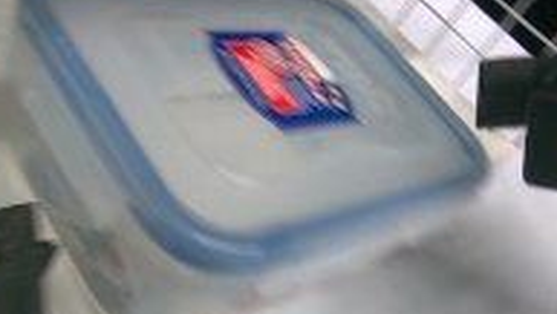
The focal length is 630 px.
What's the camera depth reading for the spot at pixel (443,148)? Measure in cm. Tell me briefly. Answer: The spot at pixel (443,148) sits 18.7 cm from the camera.
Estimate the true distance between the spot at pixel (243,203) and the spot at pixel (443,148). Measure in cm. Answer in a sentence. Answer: The spot at pixel (243,203) and the spot at pixel (443,148) are 7.9 cm apart.
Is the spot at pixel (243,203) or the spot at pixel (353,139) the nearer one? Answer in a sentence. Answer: When the spot at pixel (243,203) and the spot at pixel (353,139) are compared by distance to the camera, the closer is the spot at pixel (243,203).
